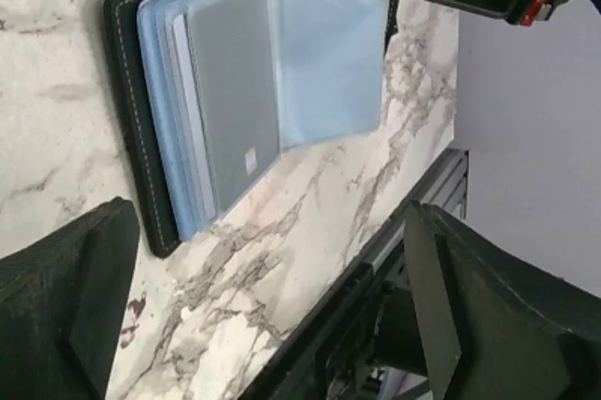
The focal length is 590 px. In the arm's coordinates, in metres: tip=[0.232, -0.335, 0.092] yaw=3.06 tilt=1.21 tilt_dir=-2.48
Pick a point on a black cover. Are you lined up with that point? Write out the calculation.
Black cover: pixel (122, 3)
Going straight down, the gripper lands at: (50, 181)
Offset right in the image ~ 0.024 m
Offset up in the image ~ 0.055 m
Image right, in the arm's axes = (cos(yaw), sin(yaw)) = (cos(3.06), sin(3.06)) = (-0.997, 0.082)
Image up, in the arm's axes = (-sin(yaw), cos(yaw)) = (-0.082, -0.997)
Move = offset right * image right + offset up * image up = 0.024 * (-0.997, 0.082) + 0.055 * (-0.082, -0.997) = (-0.028, -0.053) m
Goal = tip + move = (0.232, -0.335) + (-0.028, -0.053) = (0.204, -0.388) m
Distance to move = sqrt((-0.028)**2 + (-0.053)**2) = 0.060 m
Lined up (within 0.02 m)? 0.060 >= 0.02, so no
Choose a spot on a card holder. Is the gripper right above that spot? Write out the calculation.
Card holder: pixel (283, 15)
Going straight down, the gripper lands at: (50, 181)
Offset right in the image ~ 0.112 m
Offset up in the image ~ 0.052 m
Image right, in the arm's axes = (cos(yaw), sin(yaw)) = (cos(3.06), sin(3.06)) = (-0.997, 0.082)
Image up, in the arm's axes = (-sin(yaw), cos(yaw)) = (-0.082, -0.997)
Move = offset right * image right + offset up * image up = 0.112 * (-0.997, 0.082) + 0.052 * (-0.082, -0.997) = (-0.116, -0.043) m
Goal = tip + move = (0.232, -0.335) + (-0.116, -0.043) = (0.116, -0.378) m
Distance to move = sqrt((-0.116)**2 + (-0.043)**2) = 0.124 m
Lined up (within 0.02 m)? 0.124 >= 0.02, so no
